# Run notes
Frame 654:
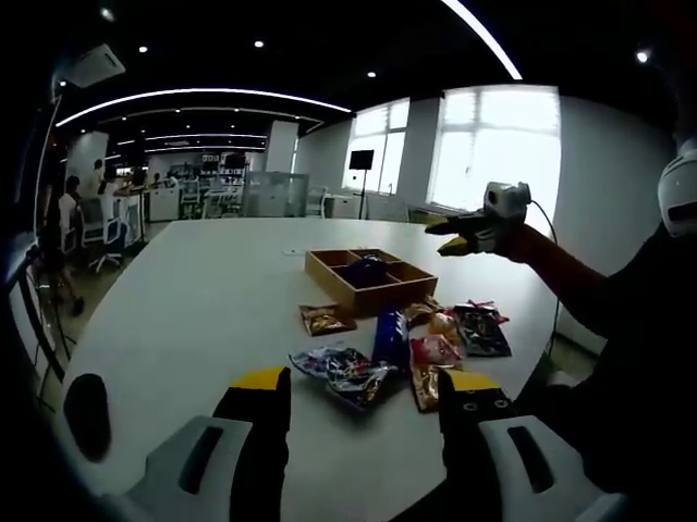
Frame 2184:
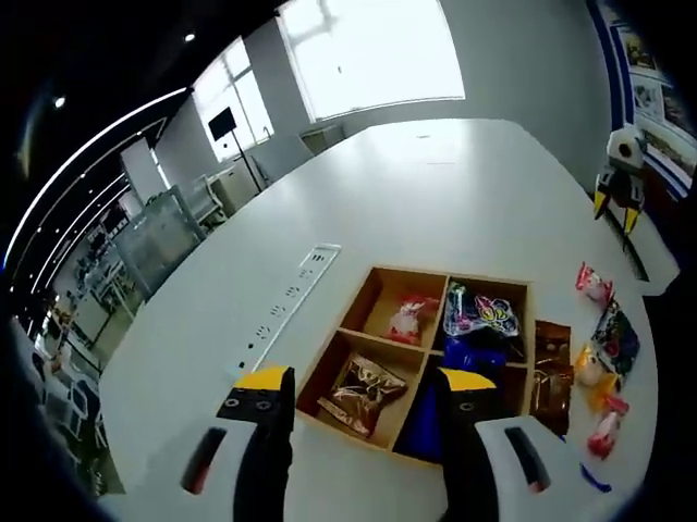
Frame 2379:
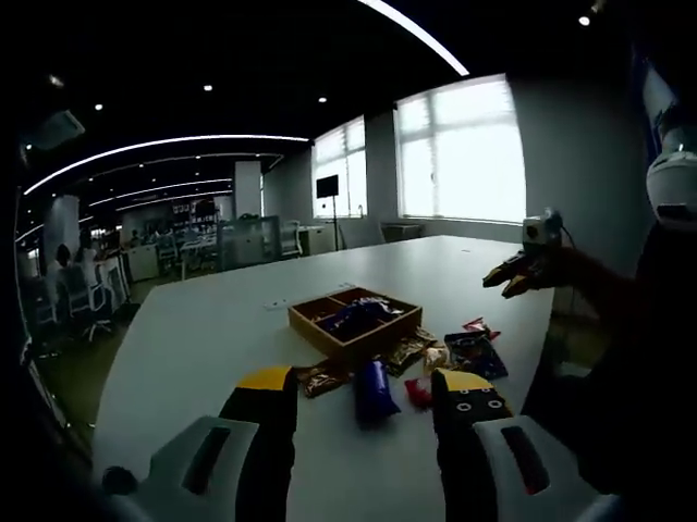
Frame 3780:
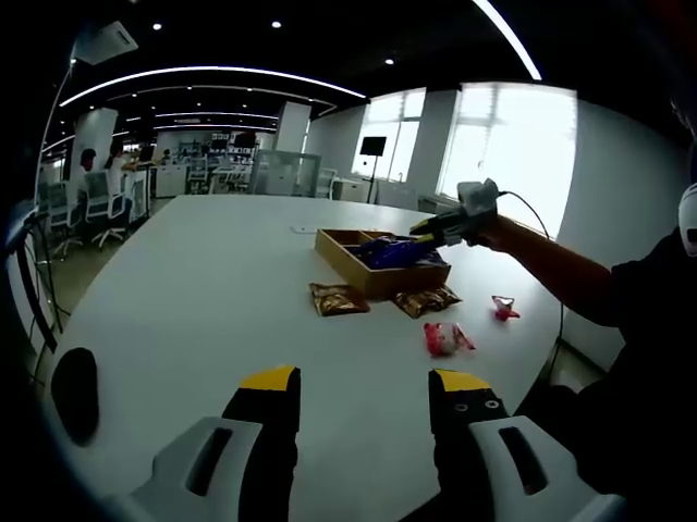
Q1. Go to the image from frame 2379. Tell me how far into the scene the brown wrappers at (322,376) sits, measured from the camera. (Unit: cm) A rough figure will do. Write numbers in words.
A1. Thirty centimetres

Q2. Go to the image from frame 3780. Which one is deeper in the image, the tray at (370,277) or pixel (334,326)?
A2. The tray at (370,277)

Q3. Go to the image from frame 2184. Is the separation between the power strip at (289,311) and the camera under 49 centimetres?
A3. Yep

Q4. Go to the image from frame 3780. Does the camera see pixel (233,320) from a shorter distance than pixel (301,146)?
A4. Yep

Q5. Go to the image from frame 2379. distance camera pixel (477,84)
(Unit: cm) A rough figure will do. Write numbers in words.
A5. One hundred eighty-two centimetres

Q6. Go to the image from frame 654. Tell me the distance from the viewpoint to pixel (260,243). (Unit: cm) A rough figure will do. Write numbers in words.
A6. Sixty-five centimetres

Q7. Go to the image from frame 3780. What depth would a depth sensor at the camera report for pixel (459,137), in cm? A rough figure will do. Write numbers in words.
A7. Two hundred forty-nine centimetres

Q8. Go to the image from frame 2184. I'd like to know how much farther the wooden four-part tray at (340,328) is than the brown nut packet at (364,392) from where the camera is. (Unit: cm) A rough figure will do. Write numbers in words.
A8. Three centimetres

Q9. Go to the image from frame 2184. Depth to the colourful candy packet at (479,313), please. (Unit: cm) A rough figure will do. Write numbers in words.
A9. Twenty centimetres

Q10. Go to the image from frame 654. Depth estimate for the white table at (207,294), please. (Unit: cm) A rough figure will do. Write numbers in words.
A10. Thirty-three centimetres

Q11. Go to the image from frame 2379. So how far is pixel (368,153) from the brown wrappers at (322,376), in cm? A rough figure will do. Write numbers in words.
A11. Three hundred fifty-five centimetres

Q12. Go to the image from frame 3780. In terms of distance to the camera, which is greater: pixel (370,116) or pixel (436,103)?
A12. Pixel (370,116)

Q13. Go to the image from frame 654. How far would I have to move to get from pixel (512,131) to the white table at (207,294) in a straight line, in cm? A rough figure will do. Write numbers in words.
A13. Two hundred ninety-eight centimetres

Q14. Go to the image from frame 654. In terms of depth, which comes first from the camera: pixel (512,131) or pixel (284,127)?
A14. Pixel (512,131)

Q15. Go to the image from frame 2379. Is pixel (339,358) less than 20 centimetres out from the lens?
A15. Nope

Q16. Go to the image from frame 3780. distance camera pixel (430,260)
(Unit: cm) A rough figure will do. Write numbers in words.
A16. Forty-one centimetres

